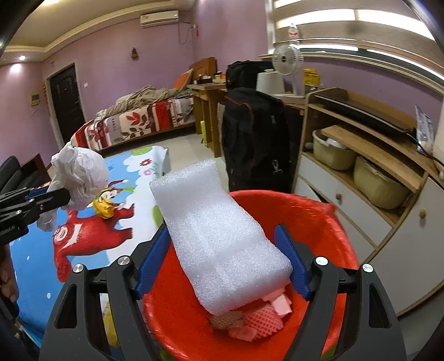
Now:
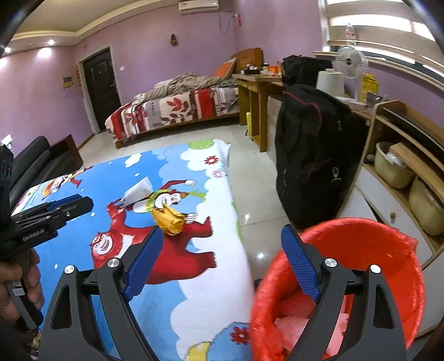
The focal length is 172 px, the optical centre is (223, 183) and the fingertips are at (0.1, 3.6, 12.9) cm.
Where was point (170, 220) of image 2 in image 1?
[103, 207]
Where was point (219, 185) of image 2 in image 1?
[146, 181]
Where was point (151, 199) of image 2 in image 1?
[97, 196]
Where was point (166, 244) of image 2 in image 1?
[102, 226]
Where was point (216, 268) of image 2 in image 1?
[131, 239]
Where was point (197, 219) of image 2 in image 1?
[125, 206]
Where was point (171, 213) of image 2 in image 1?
[105, 202]
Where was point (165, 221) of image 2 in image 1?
[101, 208]
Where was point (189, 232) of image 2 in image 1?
[118, 215]
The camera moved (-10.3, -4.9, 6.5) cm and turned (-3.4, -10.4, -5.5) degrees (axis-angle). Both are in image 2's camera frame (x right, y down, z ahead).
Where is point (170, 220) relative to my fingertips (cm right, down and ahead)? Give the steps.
In image 1: (103, 207)
Lens distortion: significant, but it mostly cancels in the depth
Without the rotation = (103, 207) rotated by (3.4, 10.4, 5.5) degrees = (144, 186)
Disparity in y = 186 − 220 = -34 px
Pixels from centre = 186 − 183 = 3 px
Depth = (focal length × move down − pixels from centre × move ahead) ÷ disparity = (172 × (-4.9) − 3 × 6.5) ÷ (-34) = (-842.8 − 19.5) ÷ (-34) = -862.3 ÷ (-34) = 25.4 cm
Right of the camera ≈ -8.3 cm
Down from the camera ≈ 5.8 cm
From the fingertips = (right, down, depth) − fingertips = (-8.3, 5.8, 25.4) − (0.1, 3.6, 12.9) = (-8.4, 2.2, 12.5) cm
Between the fingers? no
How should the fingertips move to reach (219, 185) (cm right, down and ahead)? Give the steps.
In image 1: (146, 181)
Lens distortion: too large to triangulate
Depth ≈ 35.1 cm
Right of the camera = (x − centre x) × depth ÷ focal length = (219 − 223) × 35.1 ÷ 172 = -0.8 cm
Down from the camera = (y − centre y) × depth ÷ focal length = (185 − 183) × 35.1 ÷ 172 = 0.4 cm
From the fingertips = (right, down, depth) − fingertips = (-0.8, 0.4, 35.1) − (0.1, 3.6, 12.9) = (-0.9, -3.2, 22.2) cm
Between the fingers? no
